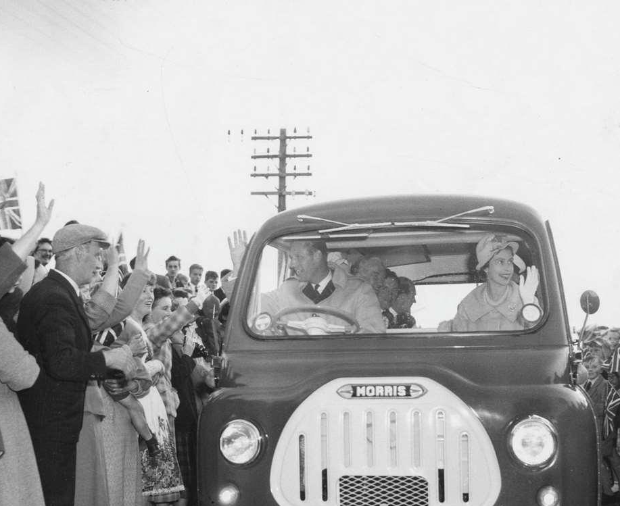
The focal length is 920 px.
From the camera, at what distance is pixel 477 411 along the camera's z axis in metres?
4.30

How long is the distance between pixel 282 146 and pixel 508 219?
23801 mm

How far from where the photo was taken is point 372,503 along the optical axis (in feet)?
14.0

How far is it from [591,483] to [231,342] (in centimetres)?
211

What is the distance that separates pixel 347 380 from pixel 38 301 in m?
1.63

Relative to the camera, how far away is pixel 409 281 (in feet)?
18.7

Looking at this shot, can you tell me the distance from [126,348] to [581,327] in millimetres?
2856

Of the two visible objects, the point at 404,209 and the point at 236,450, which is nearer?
the point at 236,450

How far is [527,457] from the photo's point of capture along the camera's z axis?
13.9 ft

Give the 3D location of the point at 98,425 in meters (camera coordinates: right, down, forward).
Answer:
(-1.24, 1.01, 5.33)

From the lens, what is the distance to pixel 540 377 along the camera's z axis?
458 centimetres

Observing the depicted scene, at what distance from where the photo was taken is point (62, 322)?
4.59 metres

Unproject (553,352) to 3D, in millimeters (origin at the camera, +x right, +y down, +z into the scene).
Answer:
(1269, 522, 4791)

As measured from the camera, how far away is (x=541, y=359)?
471cm

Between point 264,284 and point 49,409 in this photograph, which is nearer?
point 49,409

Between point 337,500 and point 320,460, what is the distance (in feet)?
0.66

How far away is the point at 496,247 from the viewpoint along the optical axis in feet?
17.6

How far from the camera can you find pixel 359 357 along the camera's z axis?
15.7ft

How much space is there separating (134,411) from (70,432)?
1.29m

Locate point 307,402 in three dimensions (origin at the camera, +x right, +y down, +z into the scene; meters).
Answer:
(-0.01, 0.73, 4.42)

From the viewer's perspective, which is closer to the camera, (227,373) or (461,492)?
(461,492)
